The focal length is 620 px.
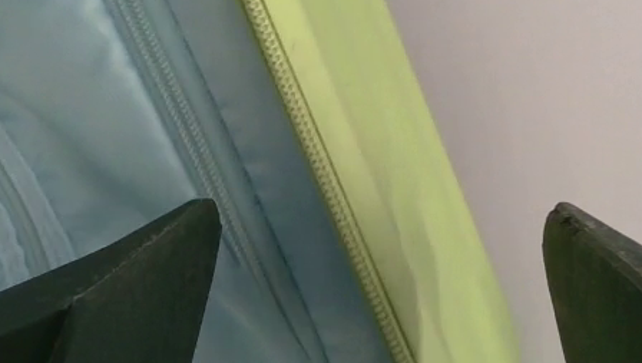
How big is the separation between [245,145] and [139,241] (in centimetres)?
3.8

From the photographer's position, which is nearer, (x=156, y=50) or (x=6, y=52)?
(x=156, y=50)

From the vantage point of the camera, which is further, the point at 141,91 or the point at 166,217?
the point at 141,91

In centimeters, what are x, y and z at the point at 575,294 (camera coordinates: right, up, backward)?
(5.1, -2.3, -12.2)

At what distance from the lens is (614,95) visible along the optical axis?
0.30m

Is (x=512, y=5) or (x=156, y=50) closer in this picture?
(x=156, y=50)

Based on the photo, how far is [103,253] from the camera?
0.11 metres

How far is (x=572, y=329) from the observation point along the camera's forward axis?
0.12 meters

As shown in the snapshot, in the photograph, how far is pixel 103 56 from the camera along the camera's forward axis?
0.530 feet

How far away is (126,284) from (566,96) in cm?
27.2

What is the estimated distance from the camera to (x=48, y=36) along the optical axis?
0.17 meters

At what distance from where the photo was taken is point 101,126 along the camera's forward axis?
17.1 centimetres

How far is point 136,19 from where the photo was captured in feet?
0.49

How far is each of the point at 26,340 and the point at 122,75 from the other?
0.313 feet

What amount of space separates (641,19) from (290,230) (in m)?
0.26

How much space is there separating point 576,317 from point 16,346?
0.319 feet

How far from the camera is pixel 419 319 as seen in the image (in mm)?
143

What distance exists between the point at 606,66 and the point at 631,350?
25.4 centimetres

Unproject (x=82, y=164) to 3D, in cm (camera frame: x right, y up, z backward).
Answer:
(-6.6, 0.5, -18.2)

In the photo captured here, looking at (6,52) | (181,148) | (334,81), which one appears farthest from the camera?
(6,52)

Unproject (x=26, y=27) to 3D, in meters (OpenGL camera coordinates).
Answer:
(-0.079, 0.042, -0.173)

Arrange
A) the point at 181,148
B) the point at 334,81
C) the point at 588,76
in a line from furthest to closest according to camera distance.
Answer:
the point at 588,76
the point at 181,148
the point at 334,81

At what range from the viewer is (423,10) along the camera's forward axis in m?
0.37
